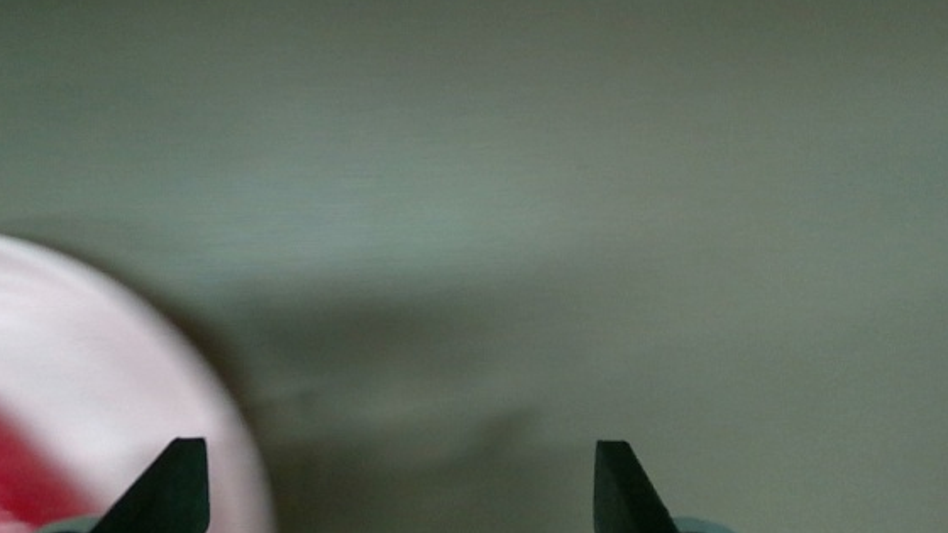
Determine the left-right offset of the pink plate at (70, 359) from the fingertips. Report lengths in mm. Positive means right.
-102
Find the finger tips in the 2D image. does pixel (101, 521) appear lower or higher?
lower
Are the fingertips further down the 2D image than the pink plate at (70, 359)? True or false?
true
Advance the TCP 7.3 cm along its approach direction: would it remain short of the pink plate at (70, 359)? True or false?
false
